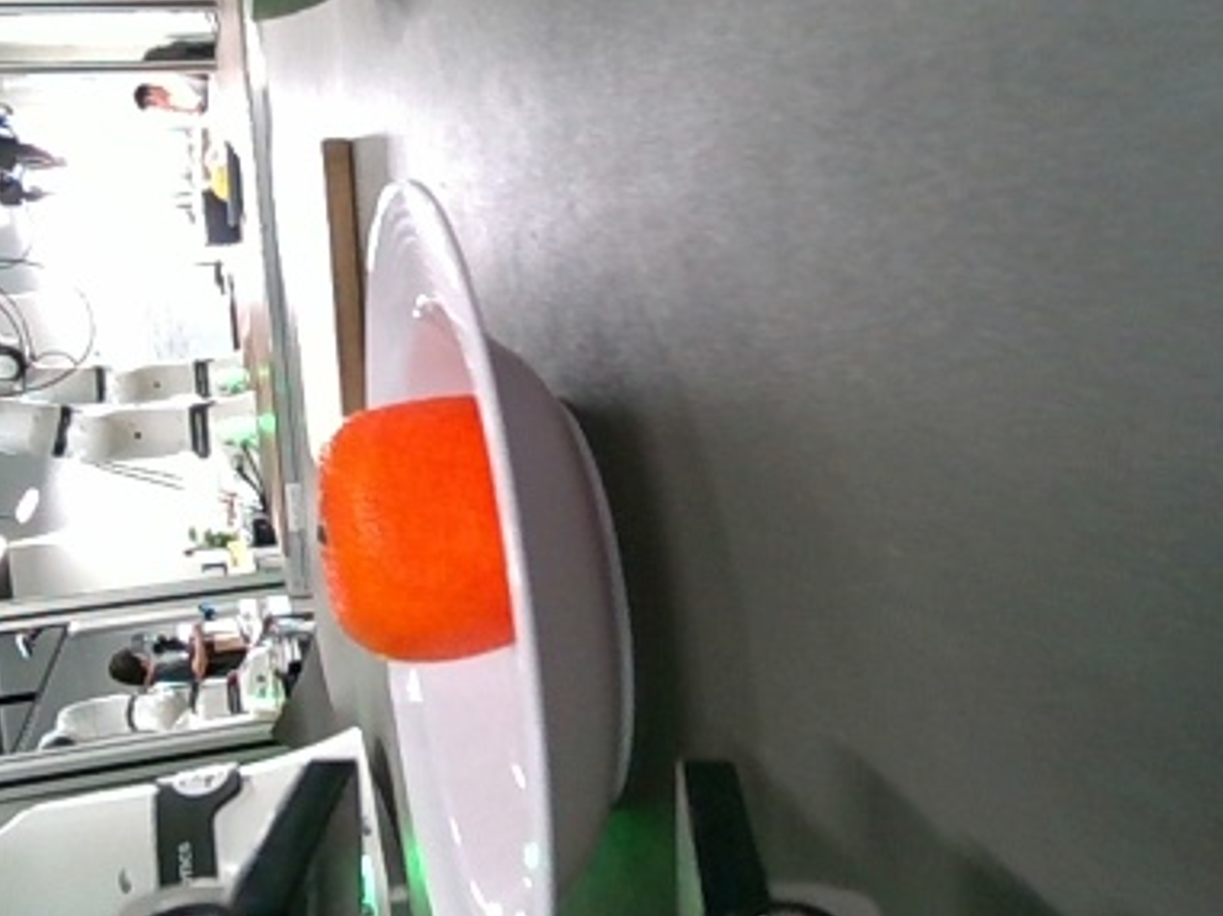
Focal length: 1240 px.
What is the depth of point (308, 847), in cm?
14.2
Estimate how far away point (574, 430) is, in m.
0.27
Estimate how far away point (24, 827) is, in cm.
77.4
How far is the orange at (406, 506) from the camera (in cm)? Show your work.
Real span ≈ 6.1 cm
Edge pixels: (392, 405), (429, 662)
Apparent span = √((429 - 392)² + (662 - 405)²) = 260 px
Distance from the camera = focal length · real span / apparent span = 1240 · 6.1 / 260 = 29.1 cm
